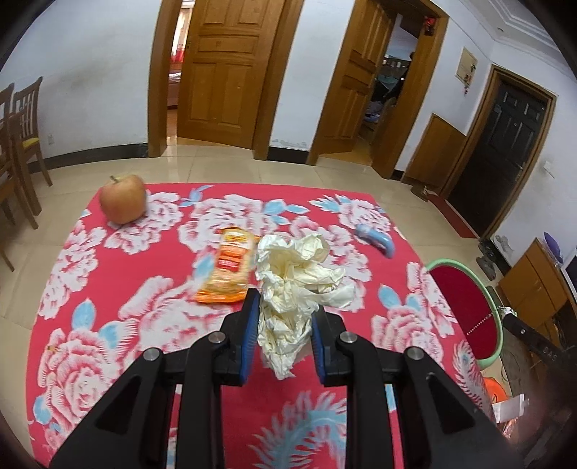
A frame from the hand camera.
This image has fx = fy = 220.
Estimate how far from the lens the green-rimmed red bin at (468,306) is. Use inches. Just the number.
14.6
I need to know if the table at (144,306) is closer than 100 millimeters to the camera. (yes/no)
No.
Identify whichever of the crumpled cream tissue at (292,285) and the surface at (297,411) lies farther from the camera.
surface at (297,411)
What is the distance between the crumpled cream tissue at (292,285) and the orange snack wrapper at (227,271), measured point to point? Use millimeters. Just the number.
118
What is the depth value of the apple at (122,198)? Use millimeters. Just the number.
216
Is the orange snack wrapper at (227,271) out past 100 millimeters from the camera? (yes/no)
Yes.
